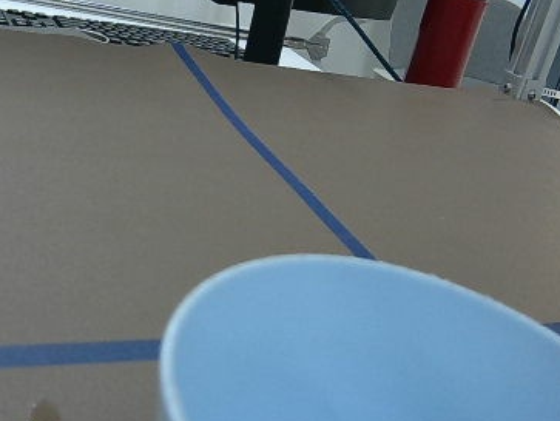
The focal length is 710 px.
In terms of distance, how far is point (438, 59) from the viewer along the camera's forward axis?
2.592 ft

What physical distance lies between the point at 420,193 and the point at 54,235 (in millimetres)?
229

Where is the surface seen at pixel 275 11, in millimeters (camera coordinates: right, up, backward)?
(-4, 196, -689)

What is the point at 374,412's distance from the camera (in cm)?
18.9

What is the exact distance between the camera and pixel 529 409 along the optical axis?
0.171m

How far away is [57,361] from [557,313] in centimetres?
22.4

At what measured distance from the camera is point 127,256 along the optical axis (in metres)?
0.284

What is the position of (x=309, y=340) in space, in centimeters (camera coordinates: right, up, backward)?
(0.7, -3.2, -18.3)

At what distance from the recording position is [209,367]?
0.166 m

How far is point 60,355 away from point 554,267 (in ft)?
0.868

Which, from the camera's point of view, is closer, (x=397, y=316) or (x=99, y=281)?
(x=397, y=316)

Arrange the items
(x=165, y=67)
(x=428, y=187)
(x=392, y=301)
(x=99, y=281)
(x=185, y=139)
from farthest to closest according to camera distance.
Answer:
(x=165, y=67), (x=428, y=187), (x=185, y=139), (x=99, y=281), (x=392, y=301)

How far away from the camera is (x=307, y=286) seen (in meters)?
0.179

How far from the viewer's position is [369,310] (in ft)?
0.604

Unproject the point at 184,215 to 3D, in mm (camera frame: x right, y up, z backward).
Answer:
(-44, -2, -328)

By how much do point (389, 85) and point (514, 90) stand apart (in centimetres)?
15.1

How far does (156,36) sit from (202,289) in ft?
3.001

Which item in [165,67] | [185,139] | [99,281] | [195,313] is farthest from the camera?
[165,67]

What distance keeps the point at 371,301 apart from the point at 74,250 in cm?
13.9

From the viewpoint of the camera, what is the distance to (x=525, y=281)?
357 millimetres

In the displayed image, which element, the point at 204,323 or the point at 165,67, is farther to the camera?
the point at 165,67

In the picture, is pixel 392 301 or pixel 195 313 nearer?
pixel 195 313

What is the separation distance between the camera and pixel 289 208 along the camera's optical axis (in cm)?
36.5
